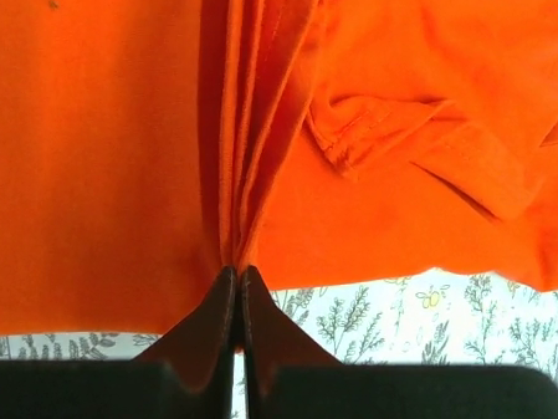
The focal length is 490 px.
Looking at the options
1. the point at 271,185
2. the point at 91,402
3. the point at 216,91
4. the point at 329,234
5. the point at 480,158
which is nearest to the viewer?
the point at 91,402

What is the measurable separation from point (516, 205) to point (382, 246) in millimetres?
85

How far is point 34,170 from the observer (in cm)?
15.5

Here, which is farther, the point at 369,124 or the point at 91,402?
the point at 369,124

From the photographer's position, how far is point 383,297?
0.877 ft

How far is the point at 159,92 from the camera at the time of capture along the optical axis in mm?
170

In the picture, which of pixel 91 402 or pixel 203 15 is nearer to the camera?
pixel 91 402

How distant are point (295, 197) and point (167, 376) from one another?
0.594 ft

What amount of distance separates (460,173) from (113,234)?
0.171m

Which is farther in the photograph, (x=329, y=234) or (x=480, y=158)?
(x=480, y=158)

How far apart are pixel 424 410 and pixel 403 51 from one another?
215mm

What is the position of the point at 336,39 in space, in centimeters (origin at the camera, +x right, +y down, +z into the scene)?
(2.3, -6.9, 20.0)

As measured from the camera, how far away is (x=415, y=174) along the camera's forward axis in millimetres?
243

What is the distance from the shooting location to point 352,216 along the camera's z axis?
23.4 cm

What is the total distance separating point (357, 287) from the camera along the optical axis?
0.840 ft

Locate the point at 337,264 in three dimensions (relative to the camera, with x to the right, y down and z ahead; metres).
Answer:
(0.028, 0.026, 0.236)

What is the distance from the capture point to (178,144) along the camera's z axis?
176 mm

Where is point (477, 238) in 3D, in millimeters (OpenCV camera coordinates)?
(106, 15, 270)

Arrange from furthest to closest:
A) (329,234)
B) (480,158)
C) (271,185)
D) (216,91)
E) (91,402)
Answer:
1. (480,158)
2. (329,234)
3. (216,91)
4. (271,185)
5. (91,402)

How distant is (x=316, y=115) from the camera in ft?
0.663

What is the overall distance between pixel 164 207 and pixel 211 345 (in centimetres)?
10.1

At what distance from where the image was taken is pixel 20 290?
0.525 ft

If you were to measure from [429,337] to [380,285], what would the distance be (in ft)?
0.186
